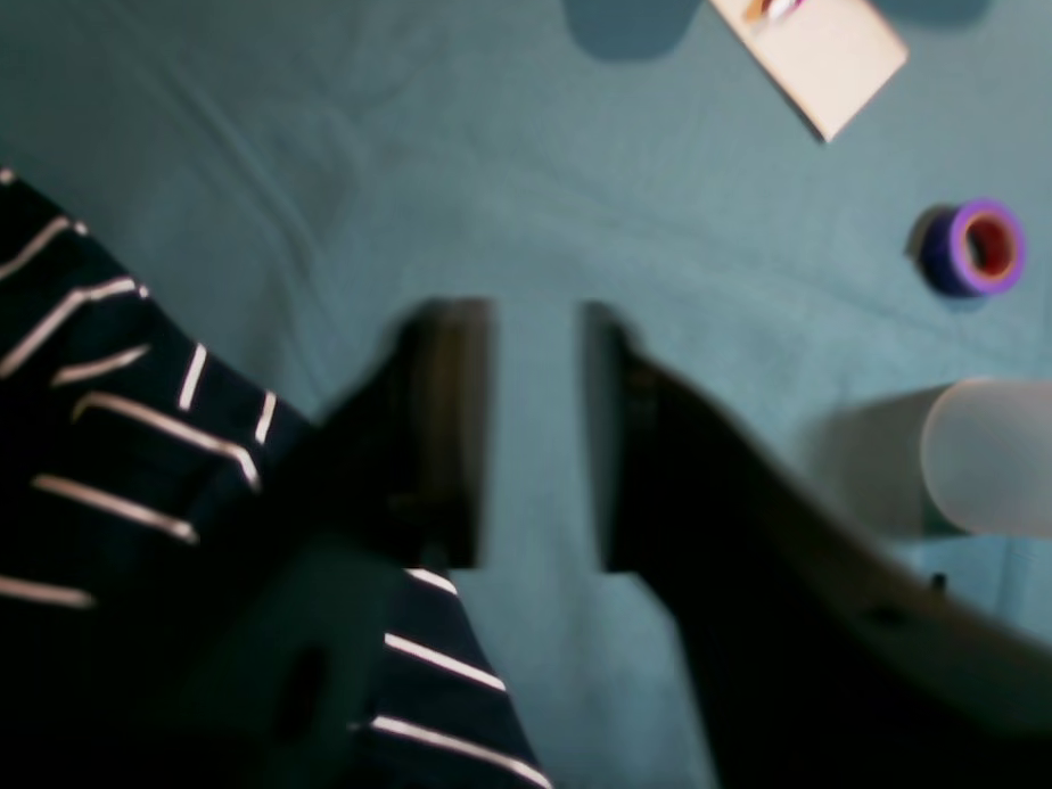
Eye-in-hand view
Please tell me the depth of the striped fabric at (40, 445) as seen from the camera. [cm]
20.4 cm.
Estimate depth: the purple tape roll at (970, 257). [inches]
13.1 in.
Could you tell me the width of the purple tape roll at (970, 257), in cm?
5.6 cm.
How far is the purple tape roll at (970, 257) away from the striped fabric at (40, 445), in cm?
42.8 cm.
